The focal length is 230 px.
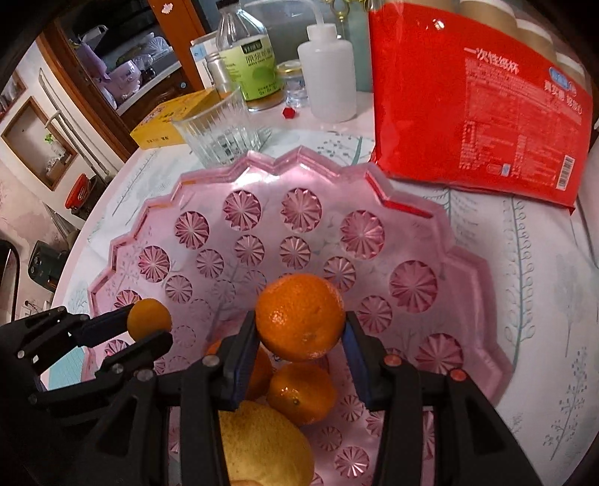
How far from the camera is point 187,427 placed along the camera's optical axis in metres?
0.044

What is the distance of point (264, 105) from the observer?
0.930ft

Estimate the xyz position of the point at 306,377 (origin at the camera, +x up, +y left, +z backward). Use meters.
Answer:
(-0.065, -0.003, -0.113)

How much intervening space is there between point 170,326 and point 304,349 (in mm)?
100

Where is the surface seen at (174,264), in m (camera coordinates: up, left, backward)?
(-0.005, 0.099, -0.160)

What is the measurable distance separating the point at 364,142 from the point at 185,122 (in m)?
0.190

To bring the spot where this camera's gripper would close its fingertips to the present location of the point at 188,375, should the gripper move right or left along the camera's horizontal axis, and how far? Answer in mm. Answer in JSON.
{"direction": "left", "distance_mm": 40}

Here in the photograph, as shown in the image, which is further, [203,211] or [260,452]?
[203,211]

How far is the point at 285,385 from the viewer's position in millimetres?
111

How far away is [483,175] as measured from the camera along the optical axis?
139 millimetres

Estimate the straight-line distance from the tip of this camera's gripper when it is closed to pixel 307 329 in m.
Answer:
0.034

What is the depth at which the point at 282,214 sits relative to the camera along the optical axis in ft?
0.504

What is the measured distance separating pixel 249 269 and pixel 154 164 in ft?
0.958

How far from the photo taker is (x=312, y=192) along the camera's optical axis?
14.1 centimetres

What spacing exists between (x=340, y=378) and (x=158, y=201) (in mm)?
182

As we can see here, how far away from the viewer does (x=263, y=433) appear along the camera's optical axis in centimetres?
7.8

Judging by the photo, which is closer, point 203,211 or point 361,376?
point 361,376

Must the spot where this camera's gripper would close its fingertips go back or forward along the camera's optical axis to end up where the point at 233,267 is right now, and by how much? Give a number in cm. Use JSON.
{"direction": "forward", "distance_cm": 3.9}

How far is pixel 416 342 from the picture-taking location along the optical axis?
0.108 metres

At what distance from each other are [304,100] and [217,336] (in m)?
0.305

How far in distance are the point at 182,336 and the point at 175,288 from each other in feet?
0.130

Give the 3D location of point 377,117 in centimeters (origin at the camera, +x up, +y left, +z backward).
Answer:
(11.5, -6.3, -15.6)

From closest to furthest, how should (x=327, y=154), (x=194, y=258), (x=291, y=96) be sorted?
(x=194, y=258) < (x=327, y=154) < (x=291, y=96)

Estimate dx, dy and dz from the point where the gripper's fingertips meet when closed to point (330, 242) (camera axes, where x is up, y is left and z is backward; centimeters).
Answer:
(4.6, -1.8, -1.6)

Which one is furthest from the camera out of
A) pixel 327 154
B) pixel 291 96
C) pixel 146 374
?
pixel 291 96

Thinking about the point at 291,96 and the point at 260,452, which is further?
the point at 291,96

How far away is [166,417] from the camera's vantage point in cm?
5.7
